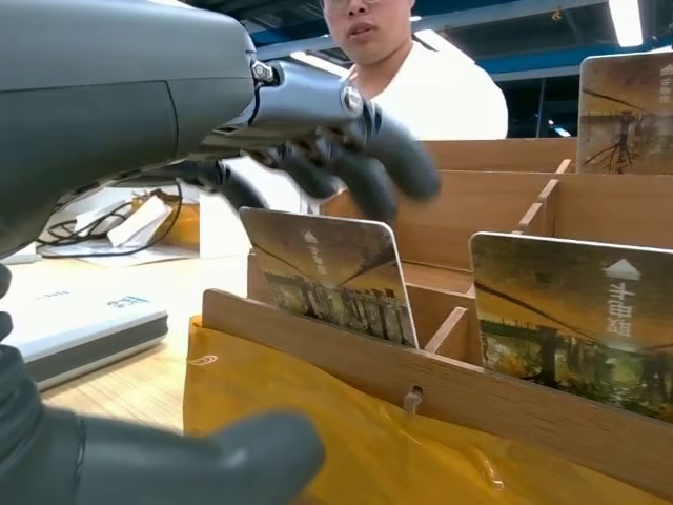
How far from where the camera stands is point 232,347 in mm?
159

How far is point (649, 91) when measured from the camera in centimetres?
16.4

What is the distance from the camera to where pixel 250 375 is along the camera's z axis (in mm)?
154

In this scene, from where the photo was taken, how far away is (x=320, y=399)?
136mm

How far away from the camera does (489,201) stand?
0.22m

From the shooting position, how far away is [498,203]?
0.22 meters
